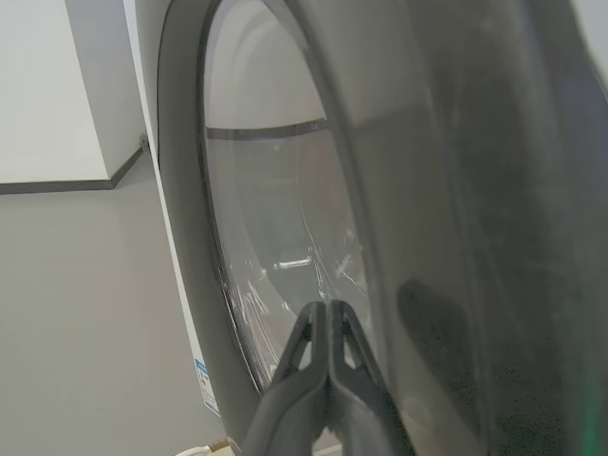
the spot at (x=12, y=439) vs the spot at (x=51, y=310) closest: the spot at (x=12, y=439)
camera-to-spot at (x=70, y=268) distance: 104.6 cm
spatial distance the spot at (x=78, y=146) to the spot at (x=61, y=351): 88.7 cm
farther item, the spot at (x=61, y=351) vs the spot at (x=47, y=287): the spot at (x=47, y=287)
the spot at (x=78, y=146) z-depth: 145.8 cm
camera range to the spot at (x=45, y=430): 65.0 cm
